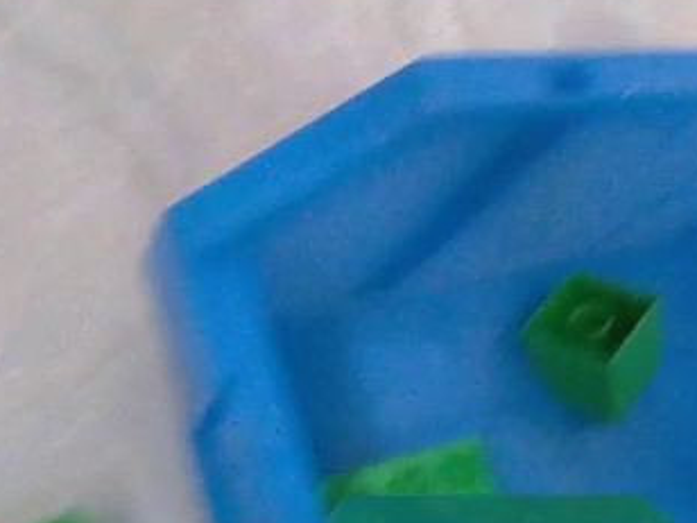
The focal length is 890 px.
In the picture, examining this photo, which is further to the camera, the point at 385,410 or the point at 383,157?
the point at 385,410

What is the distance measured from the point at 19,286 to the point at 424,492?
11.2cm

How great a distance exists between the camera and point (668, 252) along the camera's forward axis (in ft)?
1.020

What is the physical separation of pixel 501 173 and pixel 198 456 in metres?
0.101

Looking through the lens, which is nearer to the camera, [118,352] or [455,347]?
[118,352]

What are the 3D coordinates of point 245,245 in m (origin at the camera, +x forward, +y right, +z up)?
(0.191, -0.021, 0.003)

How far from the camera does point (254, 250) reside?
0.638 feet

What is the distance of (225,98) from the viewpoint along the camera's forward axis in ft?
0.894

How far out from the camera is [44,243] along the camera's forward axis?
23.9 cm

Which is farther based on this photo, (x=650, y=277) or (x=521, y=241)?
(x=650, y=277)

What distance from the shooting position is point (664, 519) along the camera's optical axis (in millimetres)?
74

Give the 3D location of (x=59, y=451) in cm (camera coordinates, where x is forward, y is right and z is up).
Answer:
(22.1, -6.8, -4.6)

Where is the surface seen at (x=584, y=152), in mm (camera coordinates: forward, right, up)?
(201, 54, 25)

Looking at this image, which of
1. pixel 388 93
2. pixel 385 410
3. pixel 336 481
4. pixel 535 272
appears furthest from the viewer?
pixel 535 272

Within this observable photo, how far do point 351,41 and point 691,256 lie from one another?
0.142 meters

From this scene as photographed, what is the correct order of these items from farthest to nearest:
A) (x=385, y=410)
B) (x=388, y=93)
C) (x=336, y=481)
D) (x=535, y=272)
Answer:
(x=535, y=272), (x=385, y=410), (x=336, y=481), (x=388, y=93)

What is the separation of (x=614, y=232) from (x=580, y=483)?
0.262 feet

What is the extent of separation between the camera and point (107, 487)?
0.221 m

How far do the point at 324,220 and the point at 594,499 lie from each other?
116mm

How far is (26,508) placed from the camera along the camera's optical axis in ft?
0.702

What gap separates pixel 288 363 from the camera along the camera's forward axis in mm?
246

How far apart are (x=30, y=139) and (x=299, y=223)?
0.095m

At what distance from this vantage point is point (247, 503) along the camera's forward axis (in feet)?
0.614
